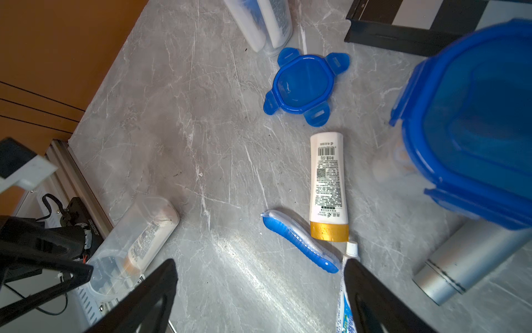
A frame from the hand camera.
Looking at the picture, what's the actual width of the white bottle at (329,227)? In m, please. Round it. Answer: about 0.04 meters
Let me check the distance from the toothpaste tube at (344,315) to the white bottle at (329,227). In m, please. Round it. Answer: about 0.09 meters
Which is closer to the camera if you compare the toothpaste tube at (344,315) and the blue lid at (303,81)? Answer: the toothpaste tube
So how far away from us is the white bottle at (329,227) in this picture? In m, please. Round it. Answer: about 0.21 meters
